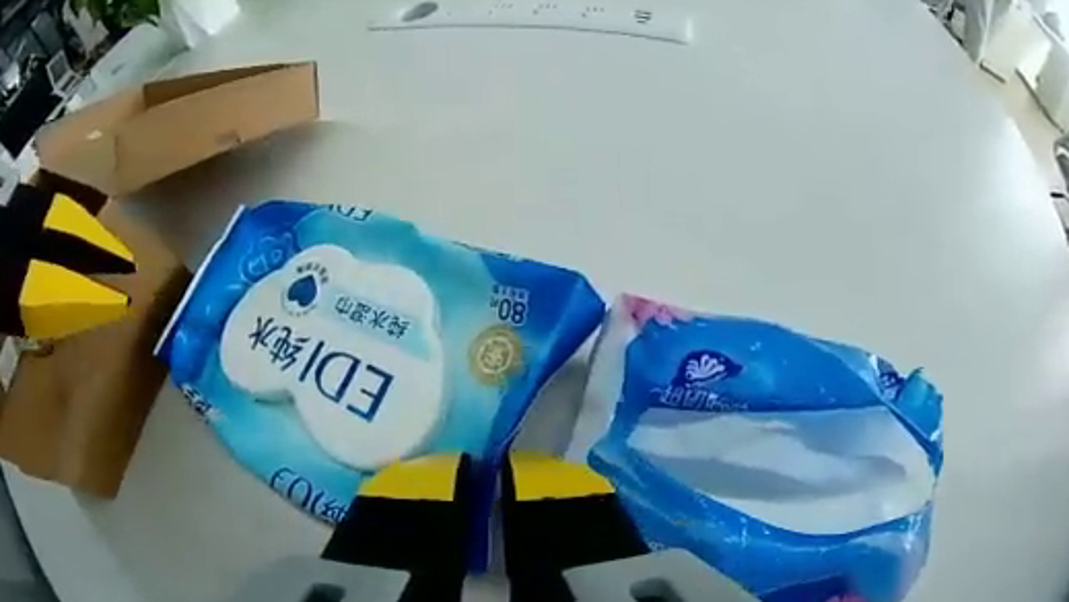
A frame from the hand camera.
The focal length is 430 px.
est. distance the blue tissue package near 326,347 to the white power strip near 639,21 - 33 centimetres.
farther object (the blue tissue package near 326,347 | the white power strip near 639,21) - The white power strip.
